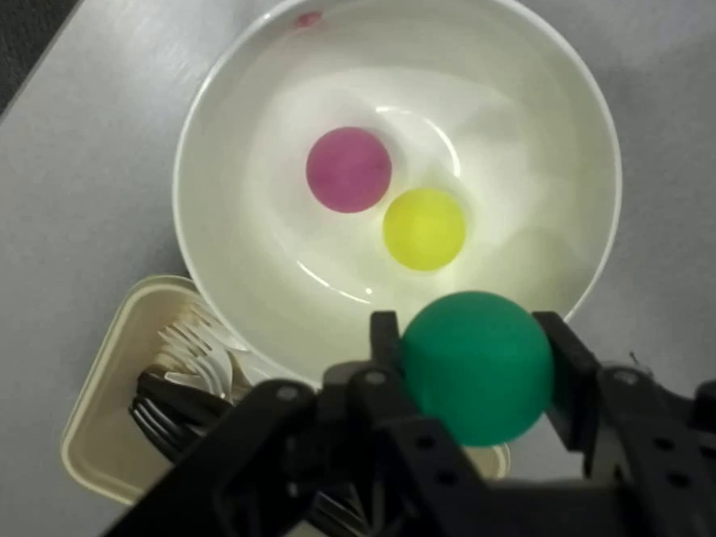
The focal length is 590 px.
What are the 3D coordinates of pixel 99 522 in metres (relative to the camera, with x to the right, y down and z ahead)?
(-0.183, 0.180, 0.415)

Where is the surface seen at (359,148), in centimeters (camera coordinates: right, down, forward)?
(0.0, -5.4, 26.5)

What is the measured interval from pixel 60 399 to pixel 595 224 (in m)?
0.331

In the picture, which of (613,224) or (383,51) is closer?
(613,224)

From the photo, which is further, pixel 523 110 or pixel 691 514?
pixel 523 110

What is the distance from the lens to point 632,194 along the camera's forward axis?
0.304 meters

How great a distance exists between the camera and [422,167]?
29.3cm

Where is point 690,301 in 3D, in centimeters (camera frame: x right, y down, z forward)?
(18.2, 1.8, 32.6)

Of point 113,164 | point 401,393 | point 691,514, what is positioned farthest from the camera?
point 113,164

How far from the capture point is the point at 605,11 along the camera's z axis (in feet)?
0.889

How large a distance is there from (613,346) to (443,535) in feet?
0.973

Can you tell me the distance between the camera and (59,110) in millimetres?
300

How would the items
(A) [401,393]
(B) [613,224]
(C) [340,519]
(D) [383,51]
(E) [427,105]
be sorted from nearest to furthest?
(A) [401,393] < (B) [613,224] < (D) [383,51] < (E) [427,105] < (C) [340,519]

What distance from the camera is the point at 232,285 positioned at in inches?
10.46

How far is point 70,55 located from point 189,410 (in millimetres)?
202

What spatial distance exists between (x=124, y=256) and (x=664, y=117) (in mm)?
290

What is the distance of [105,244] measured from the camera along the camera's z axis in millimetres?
329

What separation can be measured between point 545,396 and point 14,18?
1.170m

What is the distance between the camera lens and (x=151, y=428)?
0.355 metres

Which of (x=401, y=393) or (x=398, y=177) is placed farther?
(x=398, y=177)

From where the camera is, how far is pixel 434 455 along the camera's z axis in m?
0.094

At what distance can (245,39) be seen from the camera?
0.686ft

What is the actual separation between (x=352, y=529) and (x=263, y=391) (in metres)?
0.300
